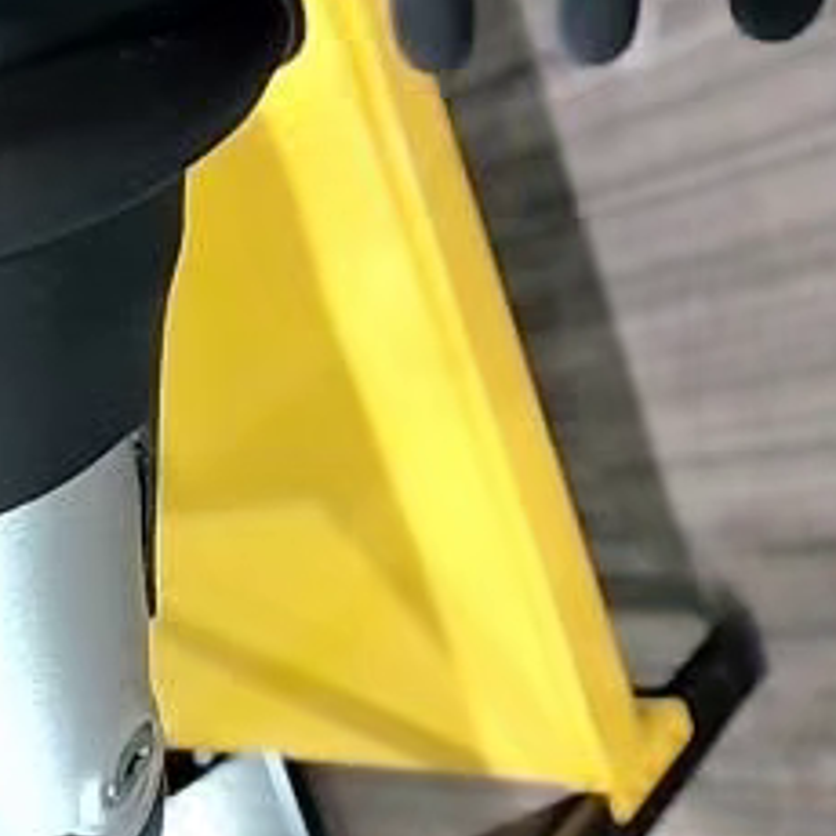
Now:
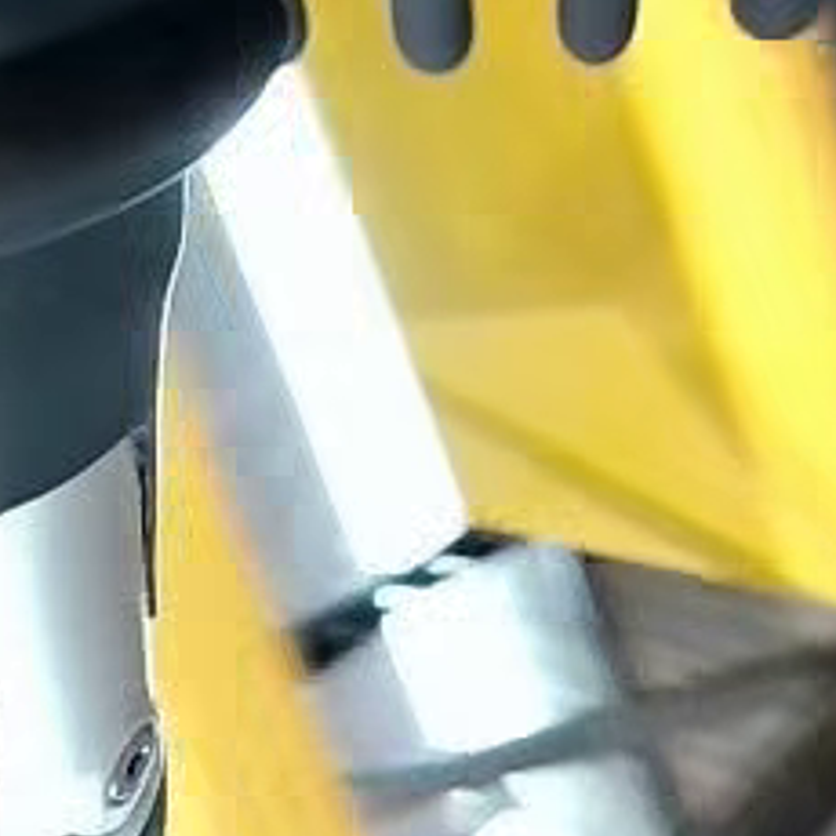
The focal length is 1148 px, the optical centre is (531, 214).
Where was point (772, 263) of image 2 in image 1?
[451, 448]
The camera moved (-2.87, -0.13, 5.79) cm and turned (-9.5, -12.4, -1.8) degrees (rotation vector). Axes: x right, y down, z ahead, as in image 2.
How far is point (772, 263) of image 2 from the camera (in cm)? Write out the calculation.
Same point in image 1: (451, 448)
Lens distortion: small
Corrected for the turn = (451, 448) rotated by (9.5, 12.4, 1.8) degrees = (696, 256)
Shift in x = 696 - 772 = -76 px
Pixels from centre = 696 - 531 = 165 px
Depth = (focal length * move right - pixels from centre * move ahead) / shift = (1148 * (-2.87) - 165 * 5.79) / (-76) = (-3294.76 - 955.35) / (-76) = -4250.11 / (-76) = 55.9 cm
